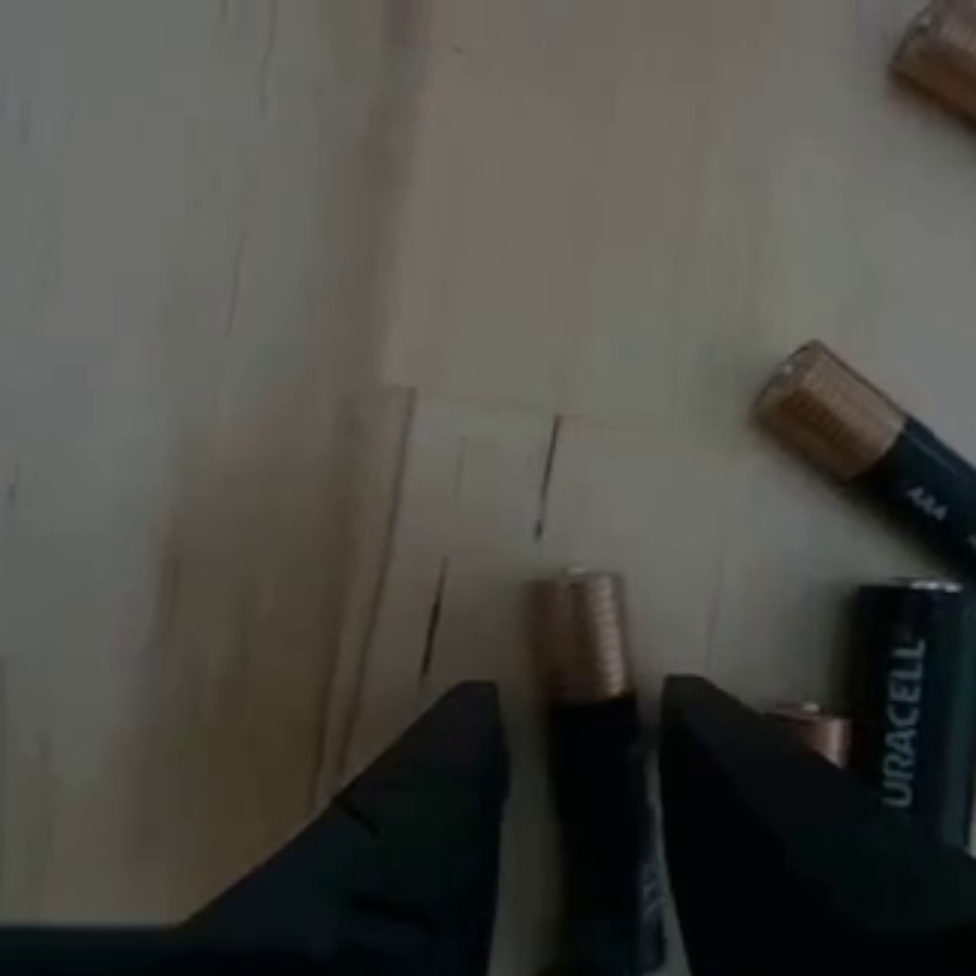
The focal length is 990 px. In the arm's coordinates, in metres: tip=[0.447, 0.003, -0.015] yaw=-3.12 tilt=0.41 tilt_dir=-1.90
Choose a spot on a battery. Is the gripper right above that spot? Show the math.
Battery: at (590, 729)
Going straight down, the gripper lands at: (550, 714)
Offset right in the picture: about 0.003 m
Offset up in the picture: about -0.001 m
Picture right, in the arm's axes = (cos(yaw), sin(yaw)) = (cos(-3.12), sin(-3.12)) = (-1.000, -0.022)
Picture up, in the arm's axes = (-sin(yaw), cos(yaw)) = (0.022, -1.000)
Move = offset right * picture right + offset up * picture up = 0.003 * (-1.000, -0.022) + (-0.001) * (0.022, -1.000) = (-0.003, 0.001) m
New position = tip + move = (0.447, 0.003) + (-0.003, 0.001) = (0.444, 0.004) m
Distance to move = sqrt((-0.003)^2 + 0.001^2) = 0.003 m
Lined up (within 0.02 m)? 0.003 < 0.02, so yes
